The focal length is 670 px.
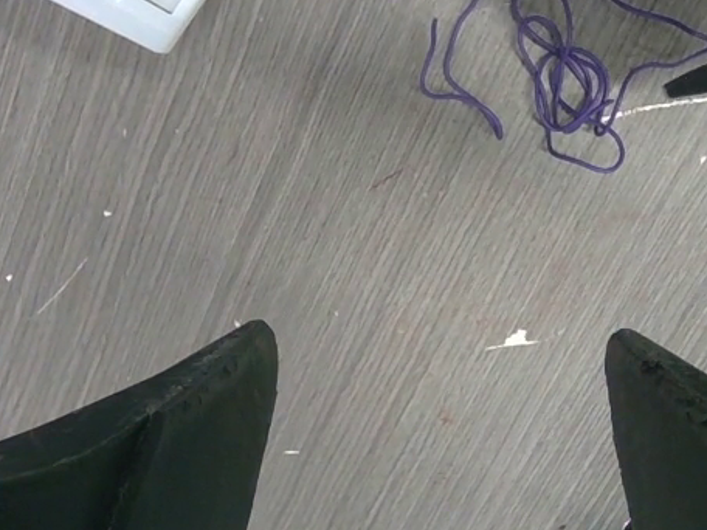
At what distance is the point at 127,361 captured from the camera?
0.327 metres

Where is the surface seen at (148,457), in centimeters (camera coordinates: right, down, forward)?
(-2.6, 2.5, 9.1)

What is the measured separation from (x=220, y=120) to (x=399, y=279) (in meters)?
0.101

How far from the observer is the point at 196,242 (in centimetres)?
30.6

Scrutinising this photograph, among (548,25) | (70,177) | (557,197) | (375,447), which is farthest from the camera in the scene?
(375,447)

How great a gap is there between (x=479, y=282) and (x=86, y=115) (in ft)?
0.592

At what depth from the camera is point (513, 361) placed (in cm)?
30.5

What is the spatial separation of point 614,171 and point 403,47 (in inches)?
4.04

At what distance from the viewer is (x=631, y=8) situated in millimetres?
253

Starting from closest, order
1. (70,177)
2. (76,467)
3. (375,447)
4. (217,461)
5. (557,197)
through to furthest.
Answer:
(76,467) → (217,461) → (557,197) → (70,177) → (375,447)

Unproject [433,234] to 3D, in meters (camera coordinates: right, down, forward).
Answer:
(0.035, -0.013, 0.292)

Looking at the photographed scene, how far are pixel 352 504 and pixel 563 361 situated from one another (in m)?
0.127

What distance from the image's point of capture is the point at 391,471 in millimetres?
329

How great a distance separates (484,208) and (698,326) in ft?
0.375

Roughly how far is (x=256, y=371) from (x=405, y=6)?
18.3 cm

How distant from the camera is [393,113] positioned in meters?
0.279

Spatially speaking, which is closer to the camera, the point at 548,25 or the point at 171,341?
the point at 548,25

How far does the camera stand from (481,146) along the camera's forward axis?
0.278 metres

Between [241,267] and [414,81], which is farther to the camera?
[241,267]

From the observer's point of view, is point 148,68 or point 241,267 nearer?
point 148,68

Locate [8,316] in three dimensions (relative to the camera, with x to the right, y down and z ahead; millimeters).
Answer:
(-154, 23, 327)

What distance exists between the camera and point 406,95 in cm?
27.6

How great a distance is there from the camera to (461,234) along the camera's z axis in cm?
29.0
